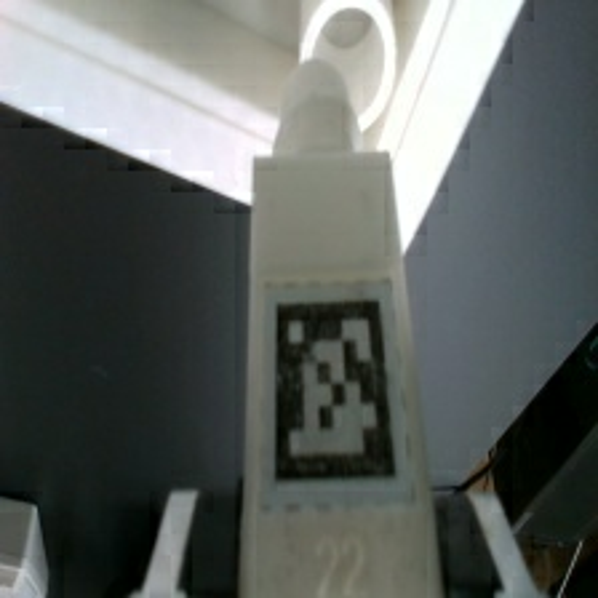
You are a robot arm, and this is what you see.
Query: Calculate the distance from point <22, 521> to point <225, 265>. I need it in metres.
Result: 0.272 metres
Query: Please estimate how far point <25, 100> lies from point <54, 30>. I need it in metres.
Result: 0.022 metres
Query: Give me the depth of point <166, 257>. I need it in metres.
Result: 0.228 metres
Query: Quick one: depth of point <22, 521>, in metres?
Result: 0.368 metres
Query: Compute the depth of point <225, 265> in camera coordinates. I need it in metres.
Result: 0.231 metres
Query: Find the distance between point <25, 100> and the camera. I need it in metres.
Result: 0.151 metres
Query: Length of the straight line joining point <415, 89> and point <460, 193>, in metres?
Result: 0.071 metres
